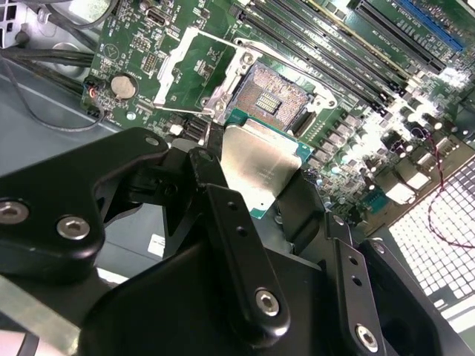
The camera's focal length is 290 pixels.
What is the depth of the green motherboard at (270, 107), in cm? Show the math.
Actual size ≈ 33.0 cm
Edge pixels: (84, 107), (459, 107)
Size in pixels = 459 − 84 = 375 px
Distance from the camera = focal length × actual size / size in pixels = 290 × 33.0 / 375 = 25.5 cm
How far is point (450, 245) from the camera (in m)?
0.230
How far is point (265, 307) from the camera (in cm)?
6.2
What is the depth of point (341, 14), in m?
0.215
